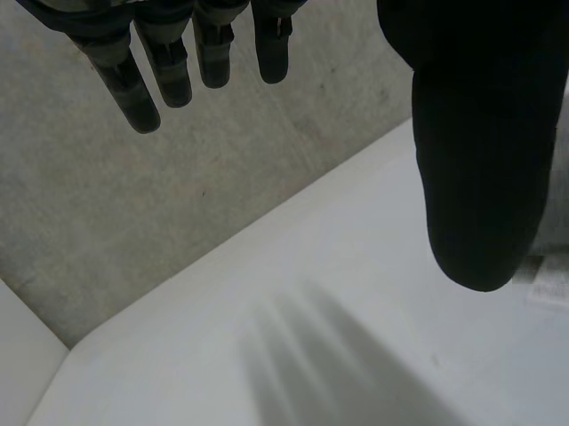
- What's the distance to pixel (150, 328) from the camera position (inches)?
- 19.1 inches
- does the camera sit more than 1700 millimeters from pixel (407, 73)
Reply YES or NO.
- NO
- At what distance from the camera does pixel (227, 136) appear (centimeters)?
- 65.2 centimeters
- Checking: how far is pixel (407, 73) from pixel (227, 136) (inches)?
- 16.1 inches
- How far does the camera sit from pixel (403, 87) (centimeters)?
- 74.1 centimeters
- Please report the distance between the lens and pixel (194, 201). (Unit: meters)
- 0.655 meters
